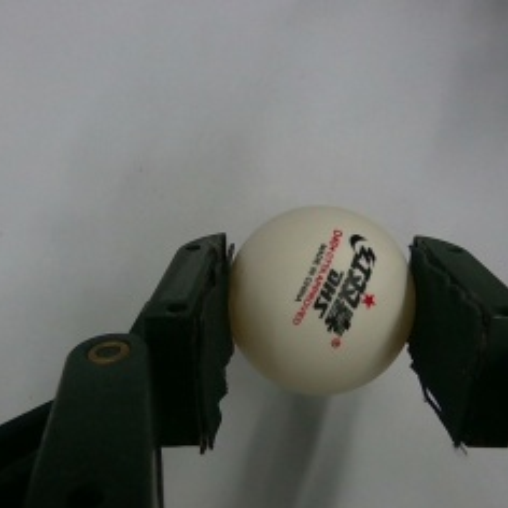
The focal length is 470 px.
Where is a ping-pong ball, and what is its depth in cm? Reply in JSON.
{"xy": [321, 295], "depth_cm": 7.6}
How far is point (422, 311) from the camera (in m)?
0.085
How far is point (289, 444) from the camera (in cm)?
13.7
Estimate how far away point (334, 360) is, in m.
0.077
